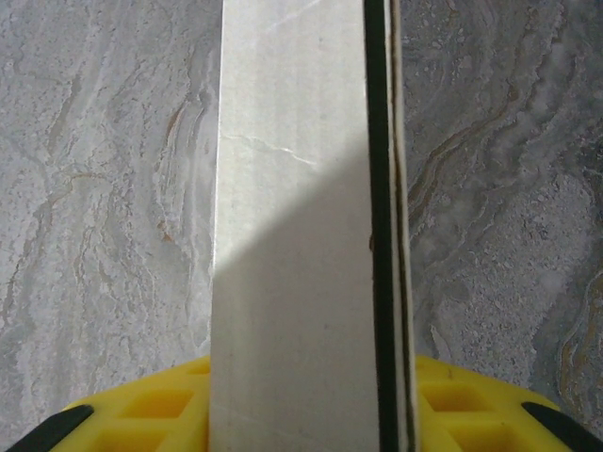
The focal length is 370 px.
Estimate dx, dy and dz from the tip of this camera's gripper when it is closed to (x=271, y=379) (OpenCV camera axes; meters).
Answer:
(-0.006, -0.011, -0.035)

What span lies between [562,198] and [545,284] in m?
0.05

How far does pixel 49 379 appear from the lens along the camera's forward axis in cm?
17.3

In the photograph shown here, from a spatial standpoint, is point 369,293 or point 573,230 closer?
point 369,293

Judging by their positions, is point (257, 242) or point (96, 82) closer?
point (257, 242)

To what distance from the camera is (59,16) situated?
0.21m

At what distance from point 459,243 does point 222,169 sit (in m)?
0.17

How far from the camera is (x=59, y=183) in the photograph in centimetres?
18.9

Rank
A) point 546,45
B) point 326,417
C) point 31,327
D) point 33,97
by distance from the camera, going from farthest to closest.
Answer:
point 546,45 > point 33,97 > point 31,327 > point 326,417

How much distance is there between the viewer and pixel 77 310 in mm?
179

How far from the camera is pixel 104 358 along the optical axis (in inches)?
6.94

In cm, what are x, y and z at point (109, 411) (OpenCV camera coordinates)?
(-3.4, 3.2, 6.3)

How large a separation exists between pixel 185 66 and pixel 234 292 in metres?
0.19

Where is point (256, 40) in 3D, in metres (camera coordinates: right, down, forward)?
(-0.009, -0.035, 0.069)

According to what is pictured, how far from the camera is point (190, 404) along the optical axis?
0.215 feet

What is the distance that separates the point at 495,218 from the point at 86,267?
0.720ft

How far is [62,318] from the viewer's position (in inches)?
7.00

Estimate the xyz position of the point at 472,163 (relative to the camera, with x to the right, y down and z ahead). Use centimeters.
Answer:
(9.8, -3.6, 21.1)

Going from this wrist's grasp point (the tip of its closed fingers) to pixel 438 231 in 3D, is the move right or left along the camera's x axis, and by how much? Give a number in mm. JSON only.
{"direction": "right", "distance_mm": 74}

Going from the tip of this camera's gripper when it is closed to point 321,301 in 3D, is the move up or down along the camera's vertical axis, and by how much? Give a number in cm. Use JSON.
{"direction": "up", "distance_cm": 2.3}

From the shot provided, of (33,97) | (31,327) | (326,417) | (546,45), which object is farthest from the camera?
(546,45)

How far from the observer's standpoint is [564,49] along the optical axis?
0.756ft

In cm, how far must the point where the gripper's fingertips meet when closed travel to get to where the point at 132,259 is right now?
12.9

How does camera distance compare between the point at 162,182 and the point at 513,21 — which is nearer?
the point at 162,182

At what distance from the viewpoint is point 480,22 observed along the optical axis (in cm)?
22.9

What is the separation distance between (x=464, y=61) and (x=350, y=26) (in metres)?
0.19

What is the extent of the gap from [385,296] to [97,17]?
235mm
